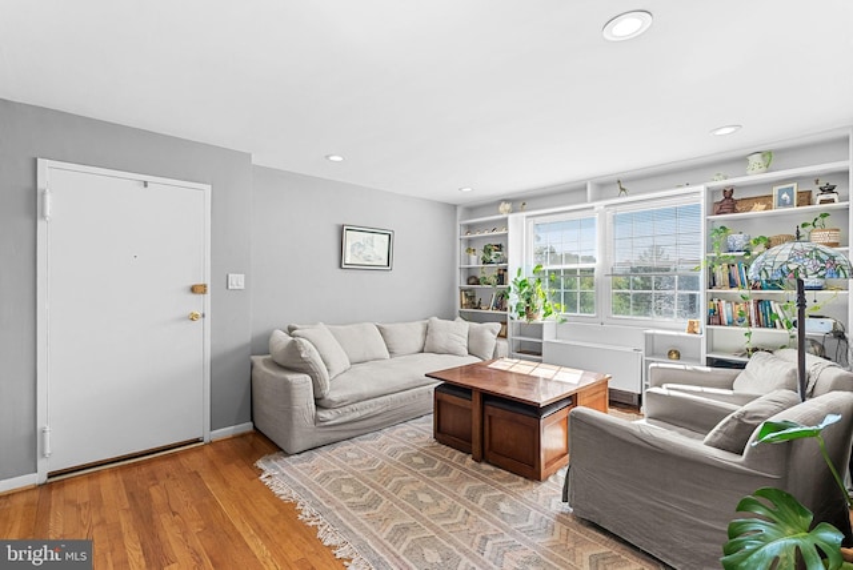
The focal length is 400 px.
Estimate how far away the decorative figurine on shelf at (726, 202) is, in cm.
342.8
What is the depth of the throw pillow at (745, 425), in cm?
163.1
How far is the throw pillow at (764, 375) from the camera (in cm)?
240.6
